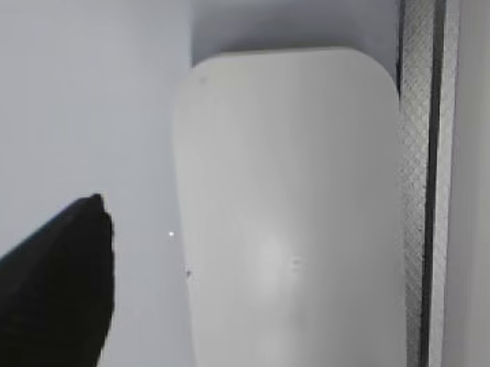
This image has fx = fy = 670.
How far ahead of the fingertips, in the direction they point, is the eraser at <287, 260>?
(a) 69 mm
(b) 32 mm
-> a
Looking at the image, how far left or right of the fingertips is the eraser at <287, 260> in millimeters?
-> 4 mm left
Am I supposed to move up or down in my camera frame to point at the eraser at <287, 260>?
(a) up
(b) down
-> b
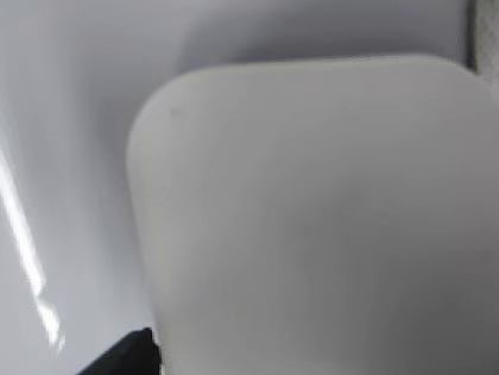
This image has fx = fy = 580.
Am I supposed to move up or down in my camera frame to point at the eraser?
(a) down
(b) up
-> b
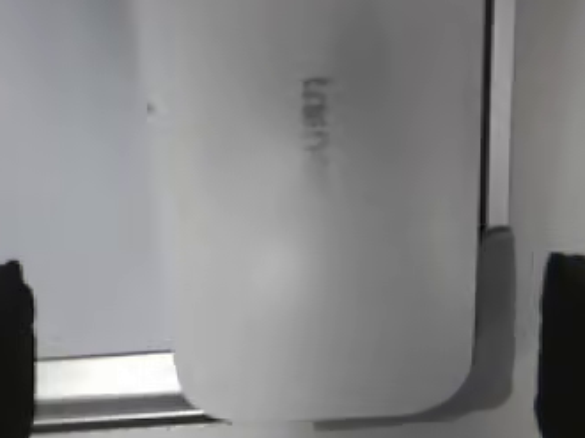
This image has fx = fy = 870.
Am I supposed to move up or down in my camera frame to point at the eraser at <307, 80>?
(a) down
(b) up
-> b
